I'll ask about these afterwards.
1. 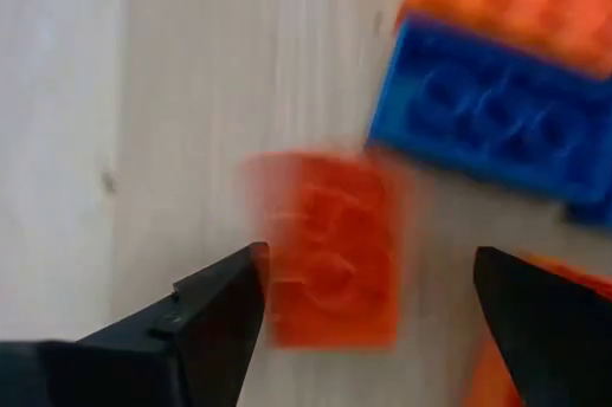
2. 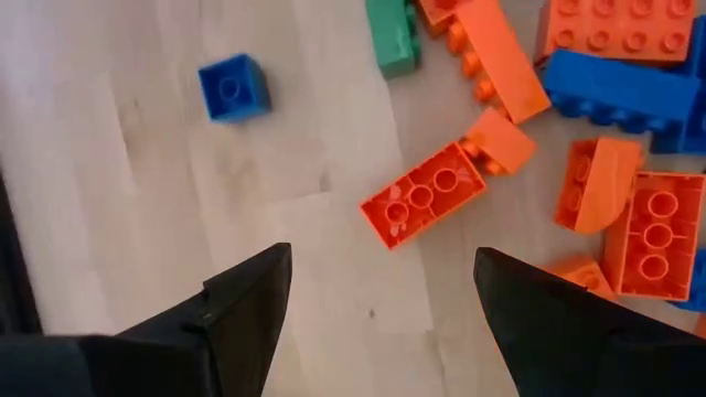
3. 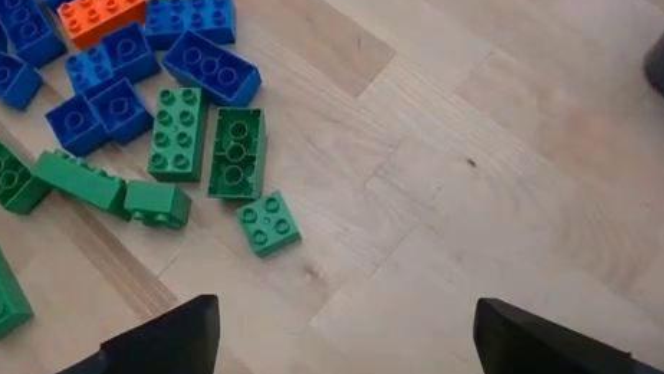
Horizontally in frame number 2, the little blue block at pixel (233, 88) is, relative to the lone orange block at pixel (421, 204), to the left.
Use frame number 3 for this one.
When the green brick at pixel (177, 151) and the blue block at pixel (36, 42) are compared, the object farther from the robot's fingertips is the blue block.
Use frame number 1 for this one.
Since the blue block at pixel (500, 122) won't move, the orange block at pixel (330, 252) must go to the right in the image to meet it.
